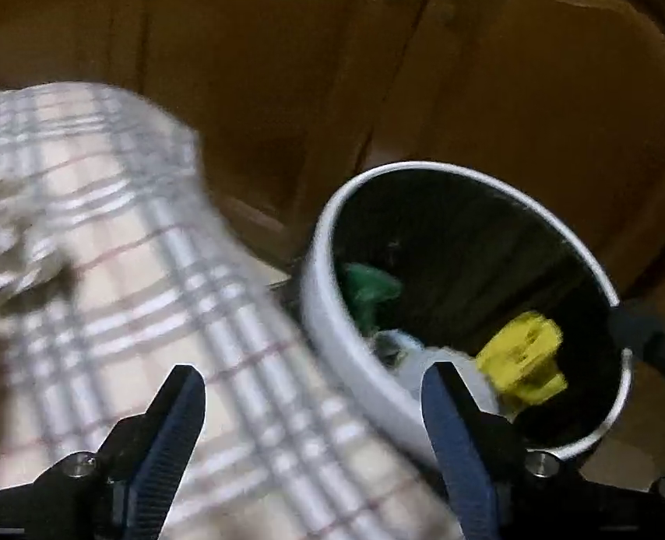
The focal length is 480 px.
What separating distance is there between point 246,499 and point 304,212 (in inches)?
24.61

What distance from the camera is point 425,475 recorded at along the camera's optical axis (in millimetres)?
193

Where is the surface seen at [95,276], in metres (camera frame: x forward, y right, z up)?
(0.201, -0.109, -0.004)

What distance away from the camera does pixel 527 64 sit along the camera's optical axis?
49.5 cm

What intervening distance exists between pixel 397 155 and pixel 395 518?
537 mm

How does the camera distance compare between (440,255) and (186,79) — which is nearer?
(440,255)

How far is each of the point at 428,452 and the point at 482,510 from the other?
0.402 feet

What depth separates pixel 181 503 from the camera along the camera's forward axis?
0.157 meters

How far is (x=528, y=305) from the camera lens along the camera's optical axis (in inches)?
13.03

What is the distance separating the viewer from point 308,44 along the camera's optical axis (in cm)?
57.3

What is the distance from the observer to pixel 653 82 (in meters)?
0.442

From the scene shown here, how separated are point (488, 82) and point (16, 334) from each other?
545 millimetres

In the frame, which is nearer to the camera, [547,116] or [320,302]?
[320,302]

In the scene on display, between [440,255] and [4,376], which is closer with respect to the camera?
[4,376]

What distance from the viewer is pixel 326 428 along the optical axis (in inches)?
7.28

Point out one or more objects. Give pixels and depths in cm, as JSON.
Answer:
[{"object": "checked cloth", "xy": [177, 300], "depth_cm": 20.3}]

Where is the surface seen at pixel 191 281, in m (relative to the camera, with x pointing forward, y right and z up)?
(0.208, -0.063, -0.005)

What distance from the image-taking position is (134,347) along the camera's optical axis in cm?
18.8
